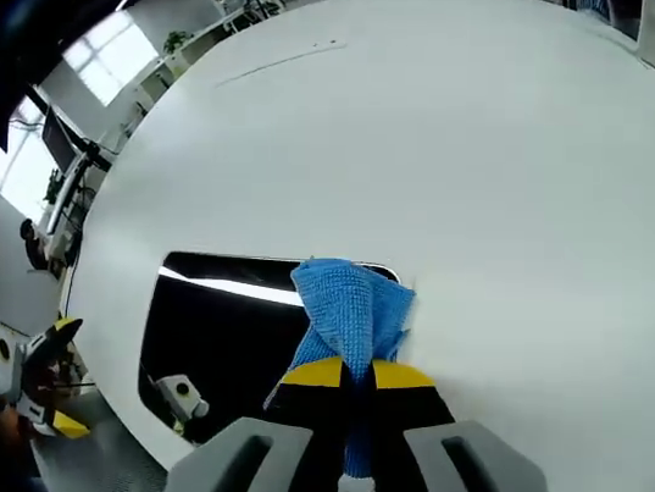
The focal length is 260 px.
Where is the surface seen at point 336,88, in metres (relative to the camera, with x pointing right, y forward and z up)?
(0.007, 0.259, 0.184)

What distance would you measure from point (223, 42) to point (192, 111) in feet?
2.34

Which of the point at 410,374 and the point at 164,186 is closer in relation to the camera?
the point at 410,374

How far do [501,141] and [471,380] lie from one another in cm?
18.0

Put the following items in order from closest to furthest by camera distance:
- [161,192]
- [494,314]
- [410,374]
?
[410,374]
[494,314]
[161,192]

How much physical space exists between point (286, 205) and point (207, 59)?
89.1cm

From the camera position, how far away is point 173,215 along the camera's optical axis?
26.2cm

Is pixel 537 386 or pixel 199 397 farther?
pixel 199 397

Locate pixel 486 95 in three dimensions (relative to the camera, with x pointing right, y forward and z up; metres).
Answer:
(0.155, 0.186, 0.151)

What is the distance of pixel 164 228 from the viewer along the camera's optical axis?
0.26 m

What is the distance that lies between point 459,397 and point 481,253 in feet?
0.28

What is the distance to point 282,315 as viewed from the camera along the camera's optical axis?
157 millimetres

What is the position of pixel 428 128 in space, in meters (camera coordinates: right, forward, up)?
(0.084, 0.188, 0.099)

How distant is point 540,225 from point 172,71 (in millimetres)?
4311

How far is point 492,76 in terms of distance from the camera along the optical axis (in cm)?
19.7

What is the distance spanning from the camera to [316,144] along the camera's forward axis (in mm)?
222

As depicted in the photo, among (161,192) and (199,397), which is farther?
(161,192)

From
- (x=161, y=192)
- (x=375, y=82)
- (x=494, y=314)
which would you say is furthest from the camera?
(x=161, y=192)

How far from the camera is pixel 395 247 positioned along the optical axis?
0.15m

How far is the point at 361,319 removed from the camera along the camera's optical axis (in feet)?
0.33

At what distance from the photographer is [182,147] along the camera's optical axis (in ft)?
1.11

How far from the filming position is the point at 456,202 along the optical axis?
0.503 ft

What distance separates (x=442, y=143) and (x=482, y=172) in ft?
0.14
